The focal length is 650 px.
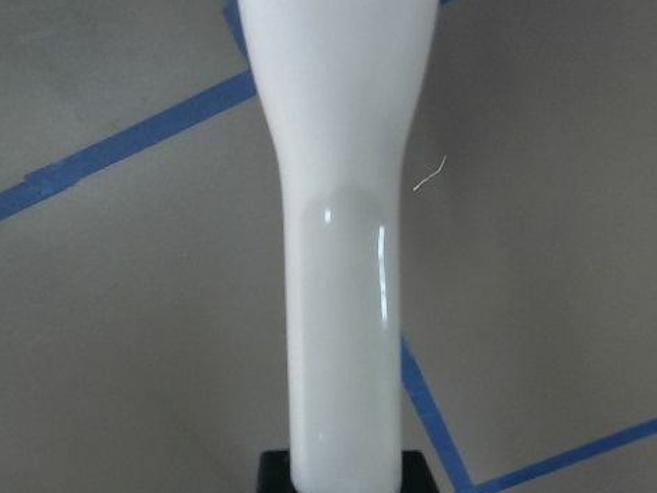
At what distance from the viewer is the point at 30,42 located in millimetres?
223

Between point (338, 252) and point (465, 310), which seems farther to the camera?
point (465, 310)

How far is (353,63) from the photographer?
0.124 metres

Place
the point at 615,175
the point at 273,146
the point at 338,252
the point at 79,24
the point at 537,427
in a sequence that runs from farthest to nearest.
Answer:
the point at 537,427 → the point at 615,175 → the point at 273,146 → the point at 79,24 → the point at 338,252

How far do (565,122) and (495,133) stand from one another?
28 mm

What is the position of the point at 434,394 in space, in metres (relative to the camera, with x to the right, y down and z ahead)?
(0.051, 0.071, 0.314)

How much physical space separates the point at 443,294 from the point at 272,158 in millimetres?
98

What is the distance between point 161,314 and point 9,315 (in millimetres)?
64

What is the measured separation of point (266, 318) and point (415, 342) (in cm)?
6.9

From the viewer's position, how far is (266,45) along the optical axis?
12.8 cm

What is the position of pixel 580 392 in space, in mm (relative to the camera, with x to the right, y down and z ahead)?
(123, 72, 324)

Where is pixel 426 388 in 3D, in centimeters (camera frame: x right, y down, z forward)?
(4.6, 6.8, 31.1)

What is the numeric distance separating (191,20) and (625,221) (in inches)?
7.71

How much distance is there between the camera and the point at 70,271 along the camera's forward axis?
0.862ft

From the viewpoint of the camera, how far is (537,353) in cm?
30.9

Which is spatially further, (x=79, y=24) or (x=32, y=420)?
(x=32, y=420)

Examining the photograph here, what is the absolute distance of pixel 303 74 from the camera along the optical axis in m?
0.126

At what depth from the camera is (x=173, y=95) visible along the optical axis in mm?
237

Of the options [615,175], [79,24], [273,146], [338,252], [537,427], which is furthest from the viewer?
[537,427]

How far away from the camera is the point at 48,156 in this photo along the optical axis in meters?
0.241

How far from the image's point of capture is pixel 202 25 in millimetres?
228

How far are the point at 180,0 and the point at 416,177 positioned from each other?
111 millimetres

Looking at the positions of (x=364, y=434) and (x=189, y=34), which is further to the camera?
(x=189, y=34)
